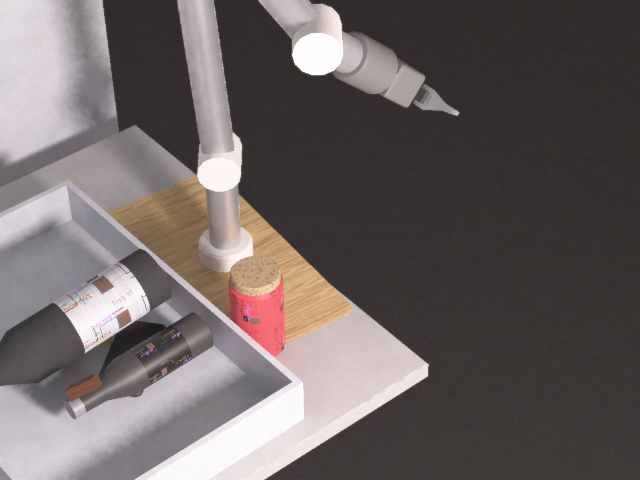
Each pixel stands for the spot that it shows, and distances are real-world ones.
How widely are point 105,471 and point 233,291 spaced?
311 mm

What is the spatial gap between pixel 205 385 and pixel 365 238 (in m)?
1.647

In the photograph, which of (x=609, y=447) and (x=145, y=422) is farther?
(x=609, y=447)

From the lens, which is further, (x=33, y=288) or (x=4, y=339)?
(x=33, y=288)

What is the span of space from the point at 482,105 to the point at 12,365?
2.361m

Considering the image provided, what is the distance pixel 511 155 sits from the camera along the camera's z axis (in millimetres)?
3988

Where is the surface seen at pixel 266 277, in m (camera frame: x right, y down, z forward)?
(-0.077, 0.054, 2.082)

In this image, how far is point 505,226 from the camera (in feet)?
12.343

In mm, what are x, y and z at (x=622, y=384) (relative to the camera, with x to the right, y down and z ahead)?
(695, 332, 3337)

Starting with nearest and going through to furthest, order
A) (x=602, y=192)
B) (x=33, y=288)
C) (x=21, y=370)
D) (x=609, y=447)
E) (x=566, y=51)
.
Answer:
(x=21, y=370)
(x=33, y=288)
(x=609, y=447)
(x=602, y=192)
(x=566, y=51)

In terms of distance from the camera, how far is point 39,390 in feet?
6.958

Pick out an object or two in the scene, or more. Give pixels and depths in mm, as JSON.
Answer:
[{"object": "block", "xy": [83, 387], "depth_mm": 2015}, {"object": "bottle", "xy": [147, 363], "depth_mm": 2074}]

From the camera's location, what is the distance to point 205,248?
230.5cm

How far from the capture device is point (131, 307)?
2.124 meters

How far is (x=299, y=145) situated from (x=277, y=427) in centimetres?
205.7

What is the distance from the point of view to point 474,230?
375.2 centimetres

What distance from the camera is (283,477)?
314.2cm

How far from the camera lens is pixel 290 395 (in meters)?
2.024
